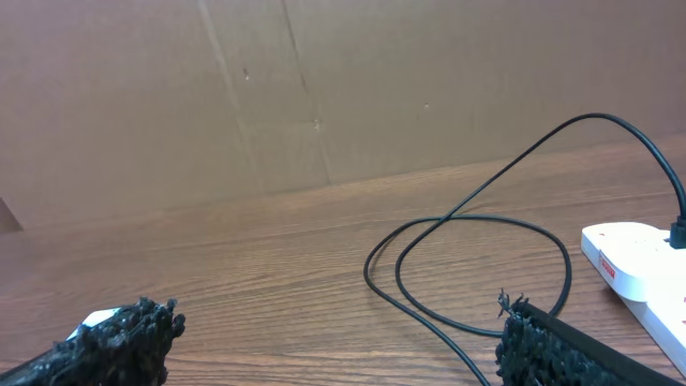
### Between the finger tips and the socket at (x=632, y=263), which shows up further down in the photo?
The finger tips.

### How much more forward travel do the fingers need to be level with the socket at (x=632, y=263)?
5.9 in.

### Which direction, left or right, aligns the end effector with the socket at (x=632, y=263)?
Right.

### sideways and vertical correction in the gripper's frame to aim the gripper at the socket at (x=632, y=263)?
Right 8.9 in, then down 3.6 in.

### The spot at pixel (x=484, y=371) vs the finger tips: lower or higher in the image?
Lower.

